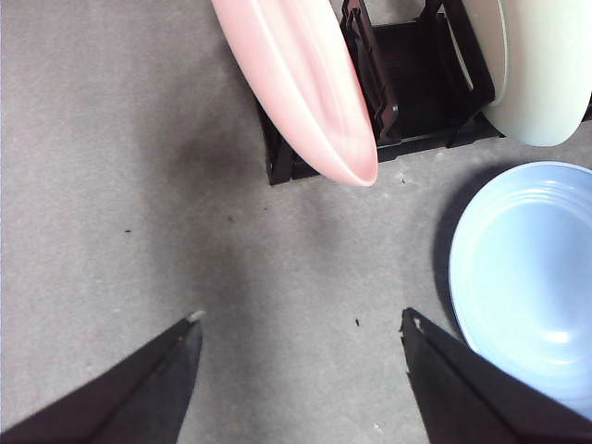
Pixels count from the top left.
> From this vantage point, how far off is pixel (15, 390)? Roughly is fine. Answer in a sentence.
In camera coordinates, pixel (15, 390) has a depth of 11 in.
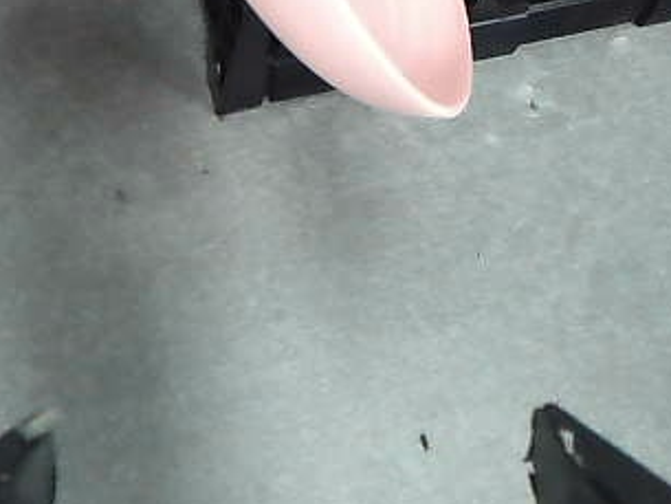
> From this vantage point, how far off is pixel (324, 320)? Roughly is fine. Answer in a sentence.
In camera coordinates, pixel (324, 320) has a depth of 13 in.
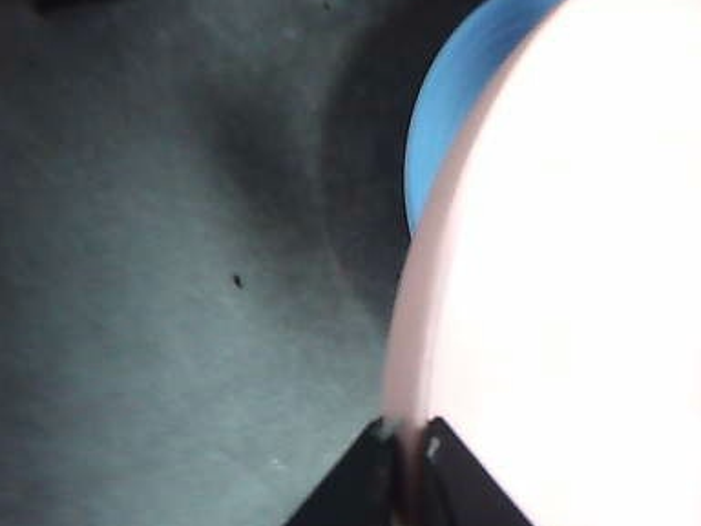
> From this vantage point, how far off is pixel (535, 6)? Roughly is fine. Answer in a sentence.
In camera coordinates, pixel (535, 6) has a depth of 14 in.
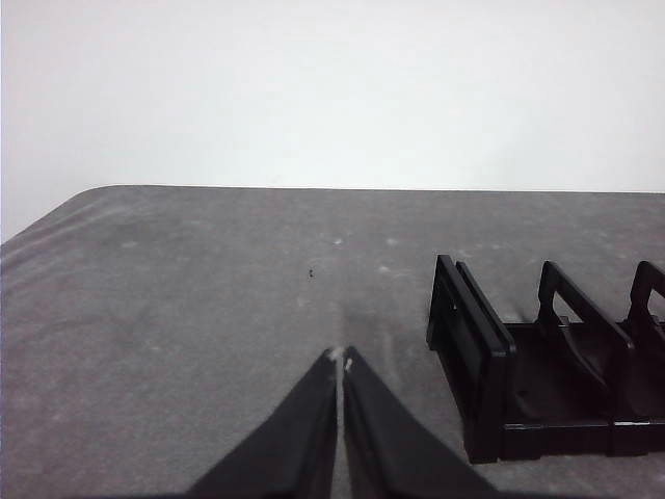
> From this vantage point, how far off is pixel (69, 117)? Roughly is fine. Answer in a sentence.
In camera coordinates, pixel (69, 117) has a depth of 28 in.
